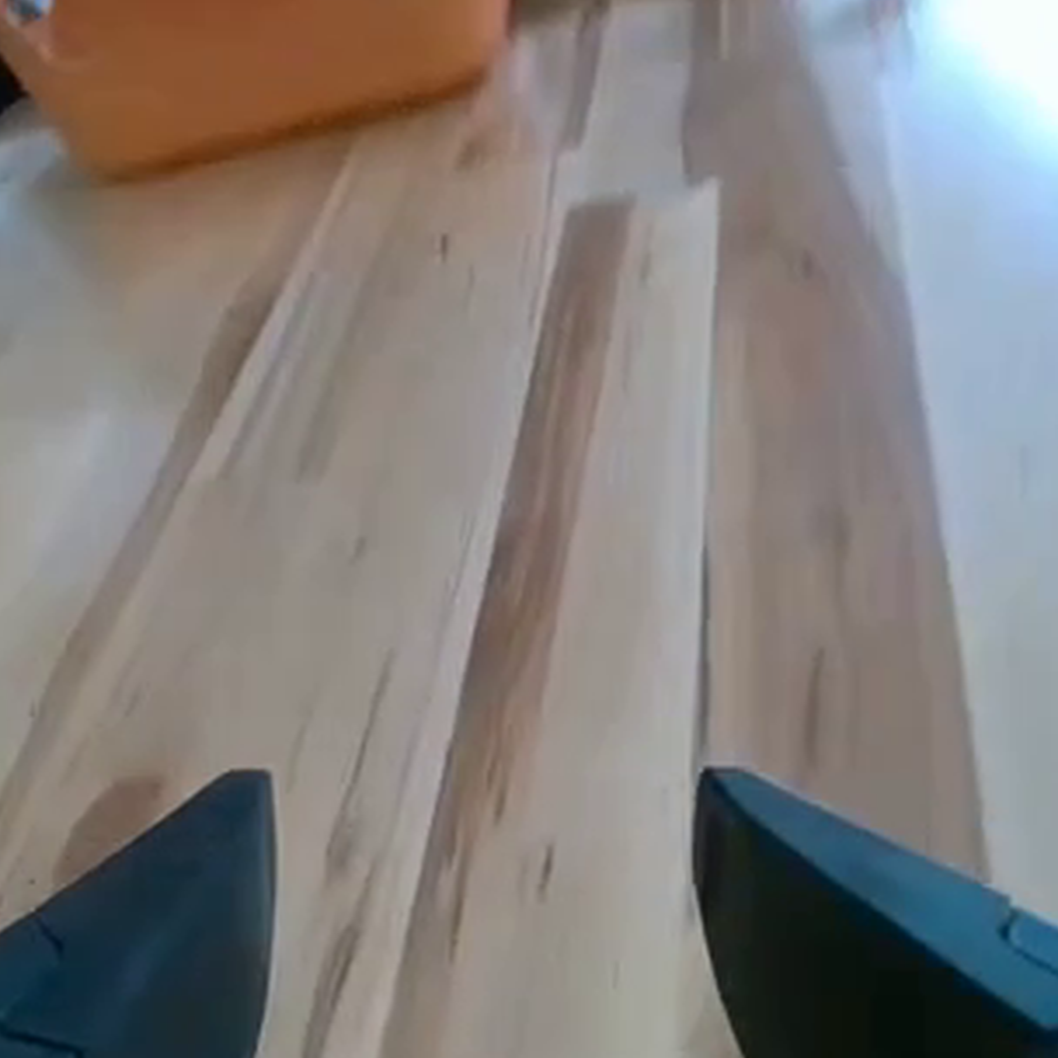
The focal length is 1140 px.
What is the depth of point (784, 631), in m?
0.204
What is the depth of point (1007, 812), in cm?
16.9
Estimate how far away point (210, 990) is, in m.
0.081
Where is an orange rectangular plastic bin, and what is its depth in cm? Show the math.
Pixel: (172, 78)
Edges: (26, 83), (464, 83)
Span in the image = 464 - 26 = 438 px
Physical span ~ 16.3 cm
Distance from the camera = focal length * physical span / span in the image = 1140 * 16.3 / 438 = 42.4 cm
